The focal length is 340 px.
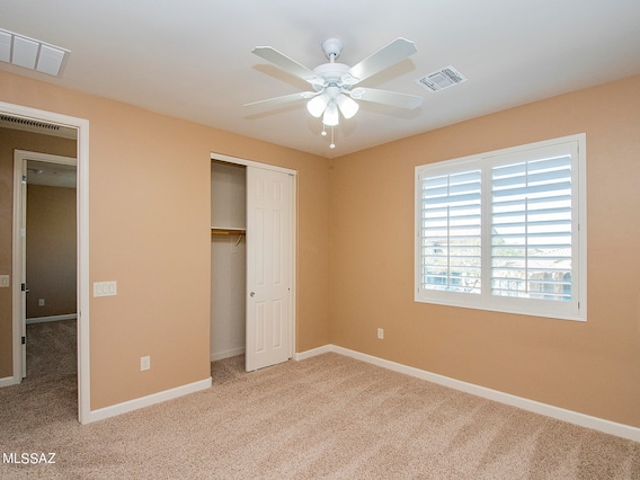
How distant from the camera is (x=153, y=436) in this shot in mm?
2681

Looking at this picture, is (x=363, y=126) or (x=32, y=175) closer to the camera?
(x=363, y=126)

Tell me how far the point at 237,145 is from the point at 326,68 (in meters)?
2.30

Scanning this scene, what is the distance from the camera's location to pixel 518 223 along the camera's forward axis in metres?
3.15

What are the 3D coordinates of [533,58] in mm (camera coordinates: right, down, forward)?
(1487, -1268, 2394)

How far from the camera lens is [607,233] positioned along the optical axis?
2.75 m

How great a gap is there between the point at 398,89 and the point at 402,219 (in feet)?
5.46

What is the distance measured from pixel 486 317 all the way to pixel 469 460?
1.41 m

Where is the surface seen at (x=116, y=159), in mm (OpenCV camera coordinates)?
(-1834, -727, 3076)

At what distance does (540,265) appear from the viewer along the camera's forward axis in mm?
3039

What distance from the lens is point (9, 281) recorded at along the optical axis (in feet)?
11.9

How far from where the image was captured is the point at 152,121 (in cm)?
330

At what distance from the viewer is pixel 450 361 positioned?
3.69 meters

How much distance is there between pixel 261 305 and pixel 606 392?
341cm

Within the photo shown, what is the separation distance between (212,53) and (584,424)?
4049mm

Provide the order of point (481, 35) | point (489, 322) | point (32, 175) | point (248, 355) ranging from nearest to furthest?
point (481, 35) → point (489, 322) → point (248, 355) → point (32, 175)

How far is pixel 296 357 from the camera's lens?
179 inches

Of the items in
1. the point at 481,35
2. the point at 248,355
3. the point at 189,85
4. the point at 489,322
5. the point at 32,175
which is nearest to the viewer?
the point at 481,35

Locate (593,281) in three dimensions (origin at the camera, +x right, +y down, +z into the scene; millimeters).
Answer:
(2224, 334, 2802)

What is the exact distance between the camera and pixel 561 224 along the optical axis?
2.93 m

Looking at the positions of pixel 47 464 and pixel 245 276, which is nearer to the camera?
pixel 47 464

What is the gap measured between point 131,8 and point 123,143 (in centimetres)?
150

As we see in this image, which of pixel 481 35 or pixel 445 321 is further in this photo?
pixel 445 321
